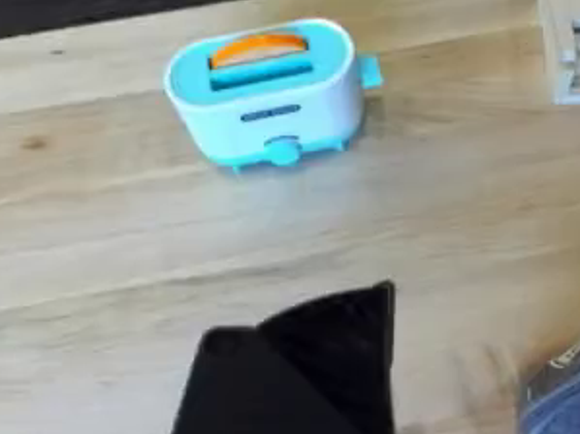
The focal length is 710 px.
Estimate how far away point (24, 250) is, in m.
0.559
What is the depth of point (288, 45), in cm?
50.2
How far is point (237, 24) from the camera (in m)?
0.647
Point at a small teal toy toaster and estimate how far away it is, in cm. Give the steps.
Position in the image: (268, 84)
Endpoints: (180, 114), (378, 76)
Span in the image = sqrt((378 - 180)**2 + (114 - 76)**2) = 202 px
True span ~ 14.5 cm
Depth = focal length * true span / span in the image = 710 * 14.5 / 202 = 51.0 cm
